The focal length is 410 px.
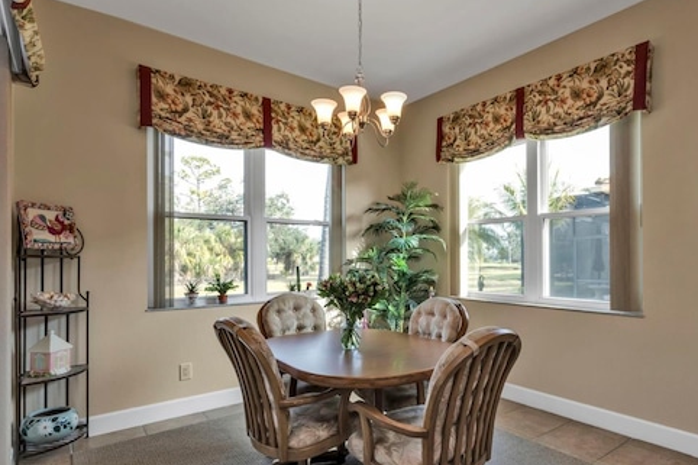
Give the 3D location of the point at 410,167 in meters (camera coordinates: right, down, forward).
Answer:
(0.73, -0.74, 4.73)

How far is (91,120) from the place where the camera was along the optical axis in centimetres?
320

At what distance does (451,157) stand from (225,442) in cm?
316

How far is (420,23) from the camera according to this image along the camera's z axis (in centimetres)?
319

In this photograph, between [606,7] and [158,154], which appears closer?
[606,7]

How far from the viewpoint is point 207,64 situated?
367 cm

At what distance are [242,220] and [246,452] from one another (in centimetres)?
195

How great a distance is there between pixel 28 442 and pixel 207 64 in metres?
2.99

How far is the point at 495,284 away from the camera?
386cm

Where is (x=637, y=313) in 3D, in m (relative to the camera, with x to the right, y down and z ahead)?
(2.05, 0.57, 2.71)

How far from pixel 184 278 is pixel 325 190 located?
1.62m

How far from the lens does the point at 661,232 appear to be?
2.60 metres

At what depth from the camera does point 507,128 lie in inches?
141

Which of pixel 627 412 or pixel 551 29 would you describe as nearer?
pixel 627 412

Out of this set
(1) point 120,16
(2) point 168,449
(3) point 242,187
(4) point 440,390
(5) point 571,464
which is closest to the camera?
(4) point 440,390

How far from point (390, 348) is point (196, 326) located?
1.91m

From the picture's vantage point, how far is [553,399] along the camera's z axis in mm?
3157

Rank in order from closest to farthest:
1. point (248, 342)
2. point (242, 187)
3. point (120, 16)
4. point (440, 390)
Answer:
point (440, 390), point (248, 342), point (120, 16), point (242, 187)

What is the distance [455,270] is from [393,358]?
2.29 metres

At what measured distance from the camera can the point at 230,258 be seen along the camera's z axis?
150 inches

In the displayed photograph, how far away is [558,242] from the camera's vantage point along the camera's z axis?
3.35 metres

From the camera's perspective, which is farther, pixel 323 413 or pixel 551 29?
pixel 551 29

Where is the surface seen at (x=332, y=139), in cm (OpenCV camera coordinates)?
(-15, -94, 428)
